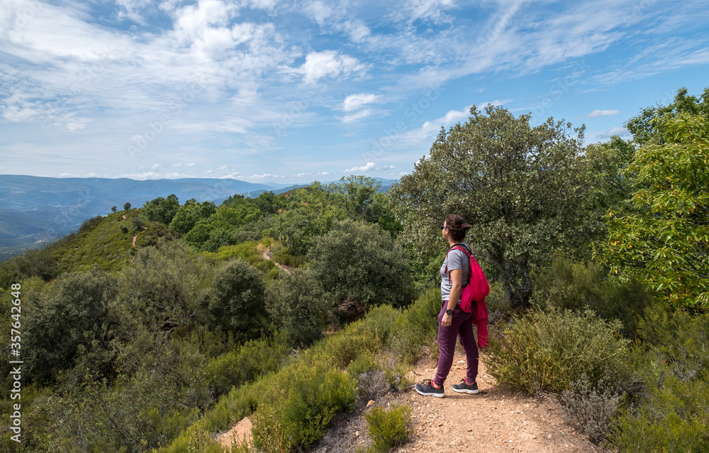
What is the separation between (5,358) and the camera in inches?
418

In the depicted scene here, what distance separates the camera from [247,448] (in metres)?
3.71

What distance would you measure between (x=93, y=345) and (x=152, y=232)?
47135 mm

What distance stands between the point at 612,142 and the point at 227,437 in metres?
17.1

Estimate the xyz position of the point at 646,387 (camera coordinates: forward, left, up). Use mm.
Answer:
(3379, -3299, -1811)

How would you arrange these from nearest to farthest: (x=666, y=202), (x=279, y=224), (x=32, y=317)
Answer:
(x=666, y=202) < (x=32, y=317) < (x=279, y=224)

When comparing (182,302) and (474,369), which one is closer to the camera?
(474,369)

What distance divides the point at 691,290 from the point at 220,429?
8.33m

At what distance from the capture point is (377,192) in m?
33.9

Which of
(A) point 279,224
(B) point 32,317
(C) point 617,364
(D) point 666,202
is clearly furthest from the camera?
(A) point 279,224

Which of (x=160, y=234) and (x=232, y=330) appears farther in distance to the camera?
(x=160, y=234)

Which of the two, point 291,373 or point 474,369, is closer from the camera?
point 474,369

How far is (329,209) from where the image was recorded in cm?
2888

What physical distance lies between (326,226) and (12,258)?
41.1 meters

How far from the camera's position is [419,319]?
7.29m

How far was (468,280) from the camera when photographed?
12.8 ft

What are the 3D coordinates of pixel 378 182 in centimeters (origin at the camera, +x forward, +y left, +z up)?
(3281, -260, 478)

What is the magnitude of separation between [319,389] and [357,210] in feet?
93.3

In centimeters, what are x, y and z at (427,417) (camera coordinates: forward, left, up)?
(381, -93, -242)

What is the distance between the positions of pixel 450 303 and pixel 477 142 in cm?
434

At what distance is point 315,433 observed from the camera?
3758 mm

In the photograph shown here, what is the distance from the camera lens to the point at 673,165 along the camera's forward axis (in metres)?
4.88

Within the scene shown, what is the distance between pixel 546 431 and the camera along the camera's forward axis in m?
3.28
